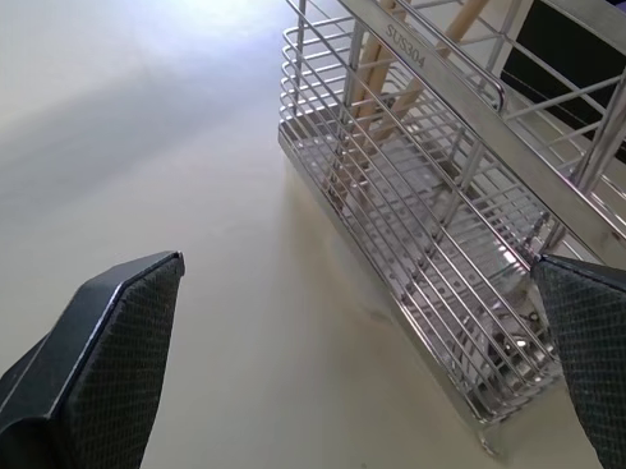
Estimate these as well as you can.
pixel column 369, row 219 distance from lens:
29.1 cm
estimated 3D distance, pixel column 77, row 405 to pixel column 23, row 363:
1.1 cm
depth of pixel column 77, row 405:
5.7 cm
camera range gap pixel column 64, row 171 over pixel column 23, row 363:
24.1 cm
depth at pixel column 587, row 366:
8.5 cm
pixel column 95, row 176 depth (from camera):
30.2 cm
